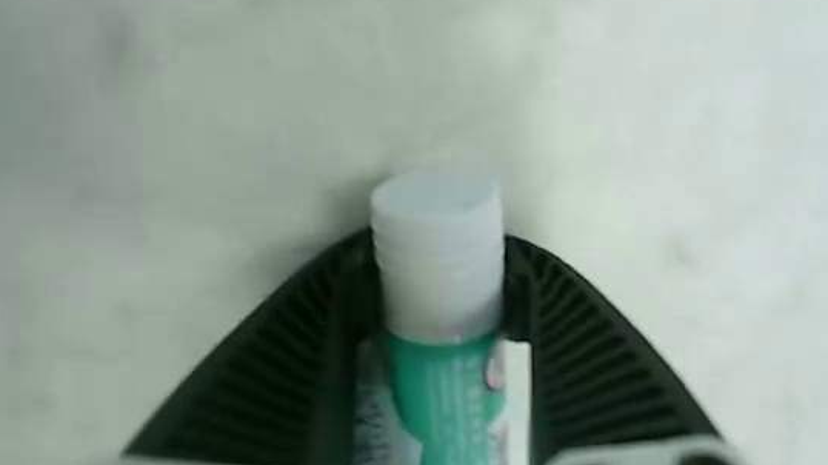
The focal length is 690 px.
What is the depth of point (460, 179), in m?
0.126
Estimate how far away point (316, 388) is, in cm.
9.5
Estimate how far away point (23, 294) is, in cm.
13.6
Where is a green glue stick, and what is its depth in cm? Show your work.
Location: (437, 220)
Opposite edges: (386, 358), (503, 356)
Apparent size = √((503 − 386)² + (358 − 356)²) = 117 px
Actual size ≈ 2.1 cm
Distance = focal length × actual size ÷ apparent size = 690 × 2.1 ÷ 117 = 12.4 cm
